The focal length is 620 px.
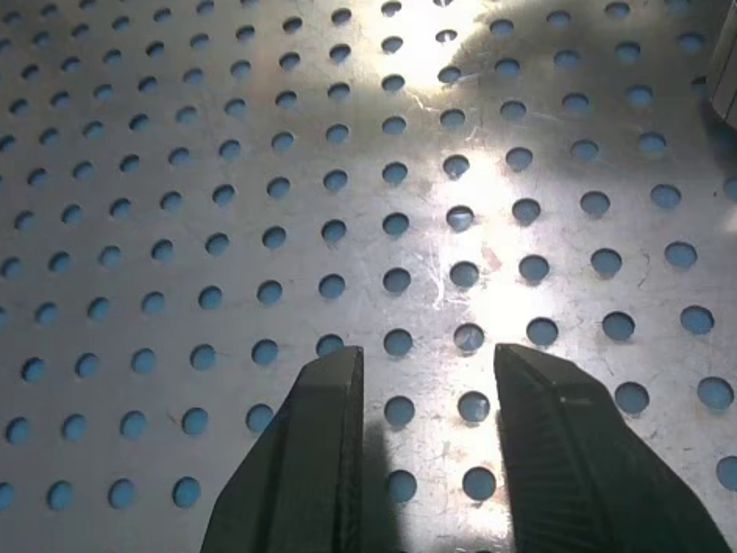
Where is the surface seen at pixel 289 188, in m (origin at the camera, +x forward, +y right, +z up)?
(0.156, -0.020, 0.022)

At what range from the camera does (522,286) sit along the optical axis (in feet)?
0.427

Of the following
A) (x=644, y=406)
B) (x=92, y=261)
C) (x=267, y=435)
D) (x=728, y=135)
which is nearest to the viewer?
(x=267, y=435)

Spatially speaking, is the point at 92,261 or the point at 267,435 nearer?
the point at 267,435

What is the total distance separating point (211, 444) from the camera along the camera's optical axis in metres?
0.127

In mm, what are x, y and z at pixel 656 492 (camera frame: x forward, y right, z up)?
(70, 34, -25)

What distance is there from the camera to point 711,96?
13.5 centimetres

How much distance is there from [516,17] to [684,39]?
4.2 centimetres

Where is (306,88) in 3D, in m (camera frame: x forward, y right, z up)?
(0.171, -0.017, 0.051)

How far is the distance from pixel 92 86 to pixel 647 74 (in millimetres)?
159

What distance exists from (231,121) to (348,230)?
0.173ft

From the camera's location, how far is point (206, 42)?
0.194 m

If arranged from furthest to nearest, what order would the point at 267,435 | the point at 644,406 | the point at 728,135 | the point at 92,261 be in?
the point at 92,261 > the point at 728,135 > the point at 644,406 > the point at 267,435

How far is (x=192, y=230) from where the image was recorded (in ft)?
0.512

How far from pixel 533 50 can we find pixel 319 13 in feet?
0.214

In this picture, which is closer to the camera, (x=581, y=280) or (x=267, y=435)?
(x=267, y=435)

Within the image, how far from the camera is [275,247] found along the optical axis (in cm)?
14.9

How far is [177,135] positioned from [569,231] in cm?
10.9

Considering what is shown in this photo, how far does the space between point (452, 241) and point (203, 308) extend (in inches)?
2.35

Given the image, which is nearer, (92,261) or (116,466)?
(116,466)

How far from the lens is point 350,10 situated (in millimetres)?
184

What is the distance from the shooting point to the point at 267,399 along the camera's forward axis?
0.424ft

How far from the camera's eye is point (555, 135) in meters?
0.146
